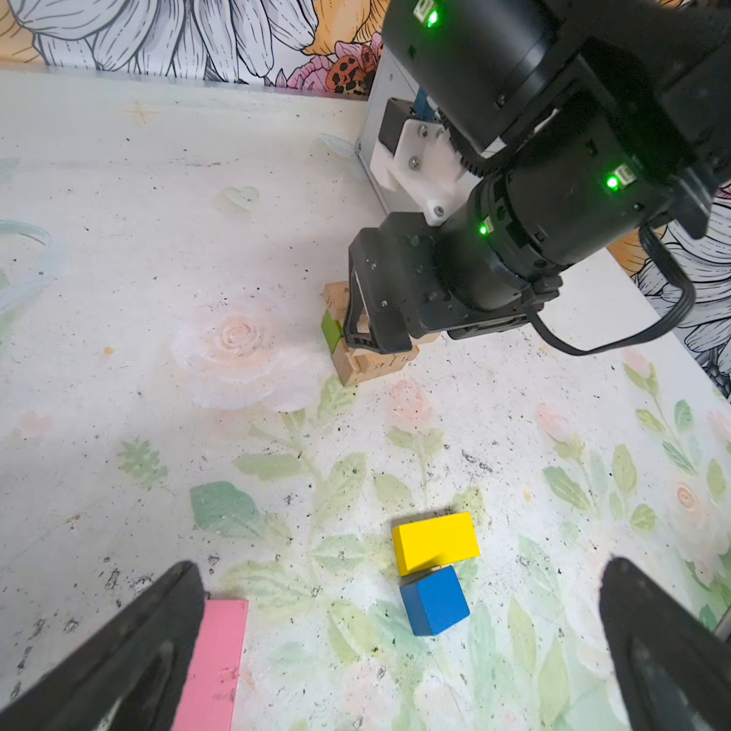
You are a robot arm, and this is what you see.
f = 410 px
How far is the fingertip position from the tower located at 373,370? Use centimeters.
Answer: 23.7 centimeters
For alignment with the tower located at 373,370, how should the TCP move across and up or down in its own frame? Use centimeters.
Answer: Left 2.2 centimeters, down 7.1 centimeters
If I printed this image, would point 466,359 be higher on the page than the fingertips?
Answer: Yes
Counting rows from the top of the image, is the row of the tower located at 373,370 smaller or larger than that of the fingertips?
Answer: Smaller
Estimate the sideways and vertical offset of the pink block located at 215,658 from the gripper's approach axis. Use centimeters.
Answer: Left 9.9 centimeters, down 14.8 centimeters
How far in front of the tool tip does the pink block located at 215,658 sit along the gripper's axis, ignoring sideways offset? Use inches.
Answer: 2.7 inches
